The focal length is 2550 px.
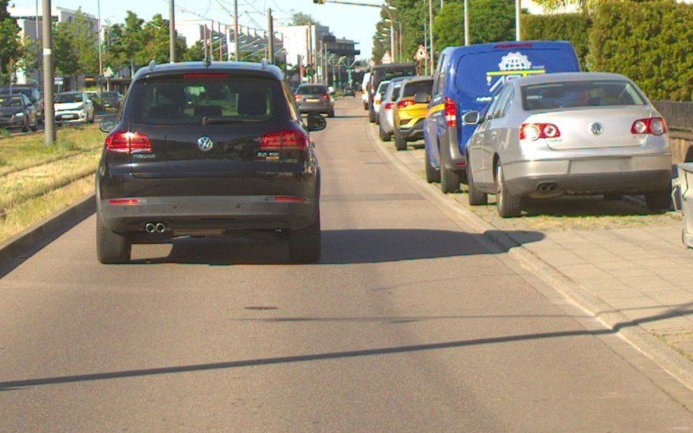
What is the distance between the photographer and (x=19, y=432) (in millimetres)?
11135

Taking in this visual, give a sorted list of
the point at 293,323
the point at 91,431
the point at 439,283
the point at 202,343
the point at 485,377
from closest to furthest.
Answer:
the point at 91,431, the point at 485,377, the point at 202,343, the point at 293,323, the point at 439,283

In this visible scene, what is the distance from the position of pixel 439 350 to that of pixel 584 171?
37.4ft

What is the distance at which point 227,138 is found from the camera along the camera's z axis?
65.4 feet

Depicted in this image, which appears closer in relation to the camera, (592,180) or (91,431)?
(91,431)

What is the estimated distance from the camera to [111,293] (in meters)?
18.1

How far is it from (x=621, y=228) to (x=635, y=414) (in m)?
12.5

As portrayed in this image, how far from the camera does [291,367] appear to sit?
13550 mm

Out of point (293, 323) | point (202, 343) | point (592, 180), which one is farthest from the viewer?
point (592, 180)

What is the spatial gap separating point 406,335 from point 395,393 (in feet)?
8.90

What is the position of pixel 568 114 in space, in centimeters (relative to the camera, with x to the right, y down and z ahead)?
(222, -102, 2563)

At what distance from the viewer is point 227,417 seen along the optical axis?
37.9ft

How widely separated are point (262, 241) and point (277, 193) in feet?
2.31

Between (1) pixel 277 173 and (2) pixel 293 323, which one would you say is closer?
(2) pixel 293 323

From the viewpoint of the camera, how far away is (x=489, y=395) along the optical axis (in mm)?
12391

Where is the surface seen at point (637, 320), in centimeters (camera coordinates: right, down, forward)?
(179, 63, 1581)

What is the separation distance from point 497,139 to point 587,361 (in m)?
15.0

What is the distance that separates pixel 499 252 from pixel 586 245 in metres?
0.75

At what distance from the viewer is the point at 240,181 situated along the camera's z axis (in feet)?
64.9

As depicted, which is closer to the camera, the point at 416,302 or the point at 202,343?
the point at 202,343

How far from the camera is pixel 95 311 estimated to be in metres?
16.8

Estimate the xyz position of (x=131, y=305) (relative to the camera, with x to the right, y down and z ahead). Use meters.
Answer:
(-1.45, 0.60, 17.22)

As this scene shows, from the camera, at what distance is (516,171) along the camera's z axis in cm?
2700
